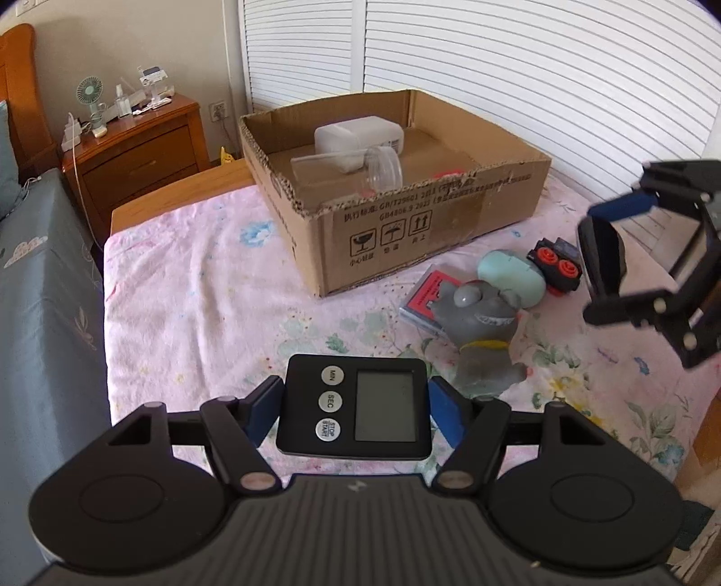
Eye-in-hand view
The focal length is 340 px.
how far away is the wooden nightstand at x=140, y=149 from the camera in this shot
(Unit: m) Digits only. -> 0.789
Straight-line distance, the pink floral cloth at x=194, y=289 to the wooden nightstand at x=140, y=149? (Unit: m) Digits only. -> 0.876
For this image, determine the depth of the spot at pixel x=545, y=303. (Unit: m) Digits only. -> 0.250
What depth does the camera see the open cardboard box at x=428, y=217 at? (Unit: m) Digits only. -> 0.240
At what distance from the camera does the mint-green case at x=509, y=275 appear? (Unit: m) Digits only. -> 0.241
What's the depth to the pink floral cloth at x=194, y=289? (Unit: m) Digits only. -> 0.255
